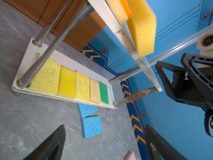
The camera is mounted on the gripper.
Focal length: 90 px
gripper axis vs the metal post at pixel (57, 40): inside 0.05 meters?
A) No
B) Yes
A)
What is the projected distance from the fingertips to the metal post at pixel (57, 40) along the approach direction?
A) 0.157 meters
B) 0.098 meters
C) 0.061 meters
B)
